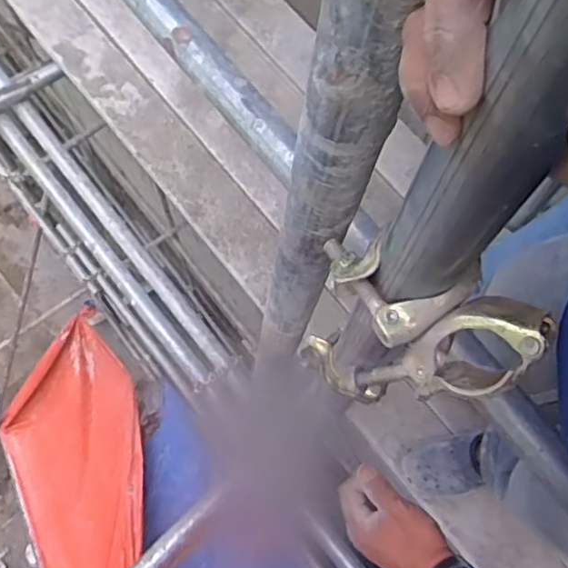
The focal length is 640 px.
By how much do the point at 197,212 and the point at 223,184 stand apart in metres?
0.105

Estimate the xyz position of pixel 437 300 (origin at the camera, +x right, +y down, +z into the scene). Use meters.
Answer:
(0.087, 0.009, 0.361)

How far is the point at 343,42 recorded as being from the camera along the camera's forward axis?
0.854 feet

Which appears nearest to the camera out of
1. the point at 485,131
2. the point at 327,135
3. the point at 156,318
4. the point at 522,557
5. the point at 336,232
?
the point at 485,131

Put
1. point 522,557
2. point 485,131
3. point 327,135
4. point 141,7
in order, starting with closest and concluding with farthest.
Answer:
point 485,131
point 327,135
point 141,7
point 522,557

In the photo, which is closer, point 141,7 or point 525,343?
point 525,343

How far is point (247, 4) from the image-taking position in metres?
1.802

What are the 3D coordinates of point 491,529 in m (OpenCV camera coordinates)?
(0.453, 0.537, 1.380)

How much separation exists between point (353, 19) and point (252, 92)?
454 mm

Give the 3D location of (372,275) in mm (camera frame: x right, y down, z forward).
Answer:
(52, -5, 373)

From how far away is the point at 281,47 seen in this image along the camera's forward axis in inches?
69.98

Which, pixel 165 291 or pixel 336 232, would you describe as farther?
pixel 165 291

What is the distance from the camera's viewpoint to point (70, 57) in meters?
1.737

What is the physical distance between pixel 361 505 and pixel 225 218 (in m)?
1.043

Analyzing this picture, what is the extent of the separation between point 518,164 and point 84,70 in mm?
1687

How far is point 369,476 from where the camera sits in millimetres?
642

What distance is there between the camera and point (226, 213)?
1.591 metres

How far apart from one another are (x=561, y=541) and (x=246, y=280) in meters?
0.934

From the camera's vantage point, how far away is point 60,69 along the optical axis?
1.775 metres

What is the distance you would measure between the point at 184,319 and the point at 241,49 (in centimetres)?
75.8

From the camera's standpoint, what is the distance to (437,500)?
138.7 centimetres

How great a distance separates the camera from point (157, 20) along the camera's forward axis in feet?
2.332

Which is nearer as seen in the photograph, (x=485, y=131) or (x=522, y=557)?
(x=485, y=131)
